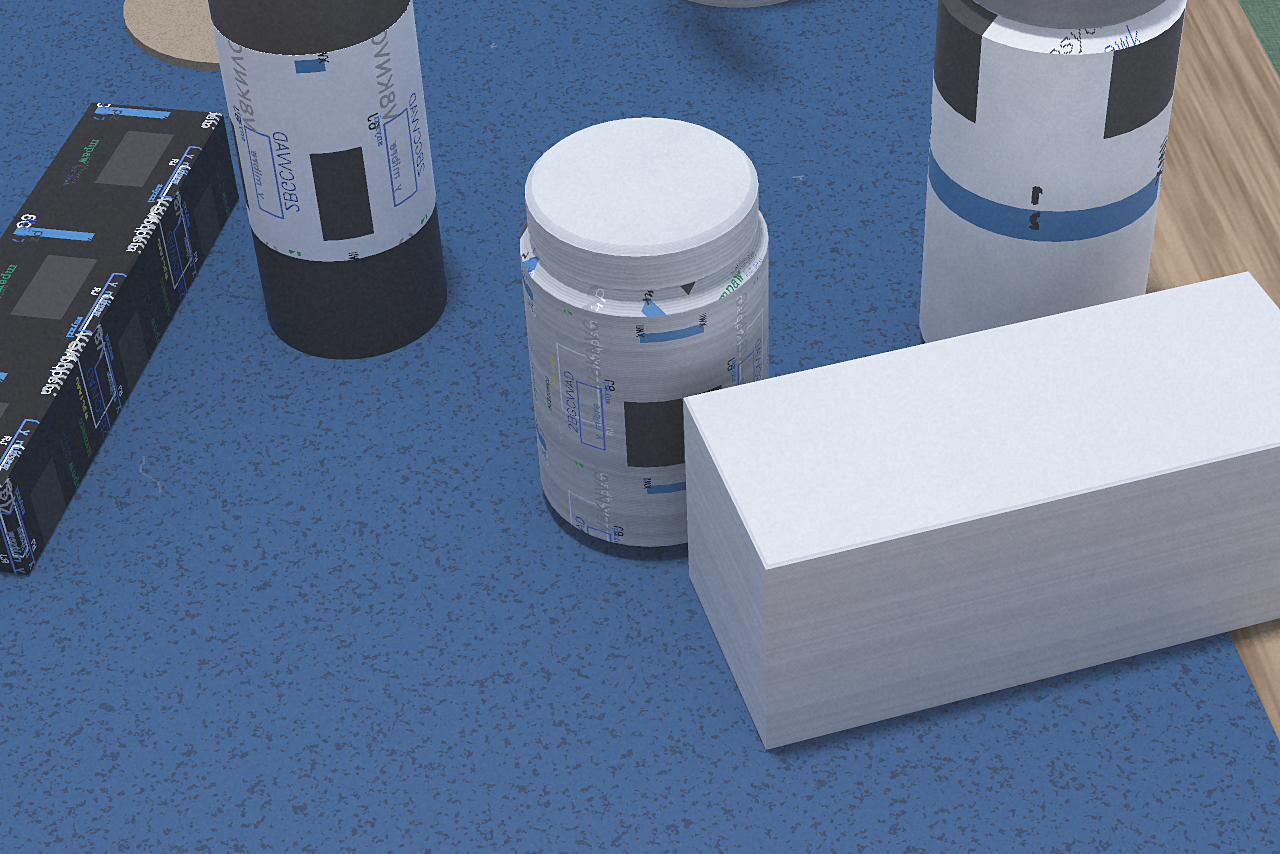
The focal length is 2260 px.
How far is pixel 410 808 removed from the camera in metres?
0.59

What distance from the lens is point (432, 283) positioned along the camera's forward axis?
2.401 ft

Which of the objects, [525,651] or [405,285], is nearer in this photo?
[525,651]

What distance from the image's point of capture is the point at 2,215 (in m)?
0.80

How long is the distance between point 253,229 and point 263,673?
0.16m

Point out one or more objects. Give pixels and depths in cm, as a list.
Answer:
- box (989, 506): 56.8 cm

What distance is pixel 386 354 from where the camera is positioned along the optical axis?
28.78 inches

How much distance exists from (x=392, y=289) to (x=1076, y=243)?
0.704 feet

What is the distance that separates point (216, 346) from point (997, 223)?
0.26 m

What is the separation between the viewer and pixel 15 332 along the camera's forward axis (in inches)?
27.07

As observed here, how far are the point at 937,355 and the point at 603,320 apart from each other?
0.09 m

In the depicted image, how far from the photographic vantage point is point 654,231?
1.935 feet

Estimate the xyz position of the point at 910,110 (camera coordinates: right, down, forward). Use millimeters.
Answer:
(99, -116, 824)

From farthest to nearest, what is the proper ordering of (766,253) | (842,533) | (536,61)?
(536,61) → (766,253) → (842,533)

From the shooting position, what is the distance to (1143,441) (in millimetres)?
584

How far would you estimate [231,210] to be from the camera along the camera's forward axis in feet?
2.60

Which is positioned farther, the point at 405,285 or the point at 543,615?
the point at 405,285

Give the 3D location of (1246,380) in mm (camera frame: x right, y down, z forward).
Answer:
(161, -12, 600)
